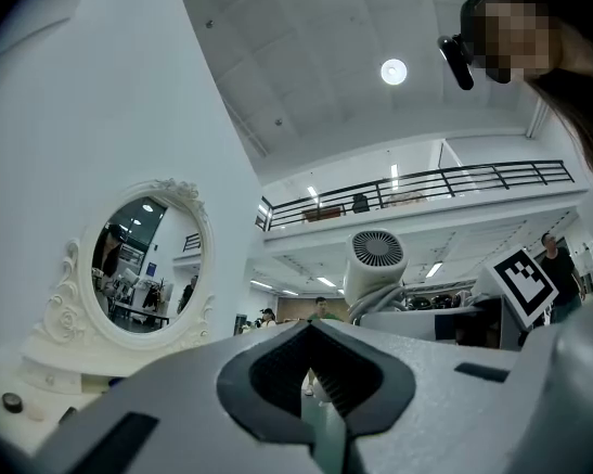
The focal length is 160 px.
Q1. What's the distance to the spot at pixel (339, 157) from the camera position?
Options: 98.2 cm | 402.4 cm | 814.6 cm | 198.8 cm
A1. 402.4 cm

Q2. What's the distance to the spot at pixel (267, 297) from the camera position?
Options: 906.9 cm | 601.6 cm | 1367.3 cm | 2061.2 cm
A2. 601.6 cm

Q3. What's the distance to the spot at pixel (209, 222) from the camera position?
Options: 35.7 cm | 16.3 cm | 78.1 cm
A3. 78.1 cm

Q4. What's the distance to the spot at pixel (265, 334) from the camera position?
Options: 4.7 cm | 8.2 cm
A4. 8.2 cm

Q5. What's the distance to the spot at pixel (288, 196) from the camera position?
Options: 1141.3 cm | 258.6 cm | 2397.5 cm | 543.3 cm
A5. 543.3 cm

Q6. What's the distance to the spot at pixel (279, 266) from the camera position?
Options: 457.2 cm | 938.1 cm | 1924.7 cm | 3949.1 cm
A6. 457.2 cm

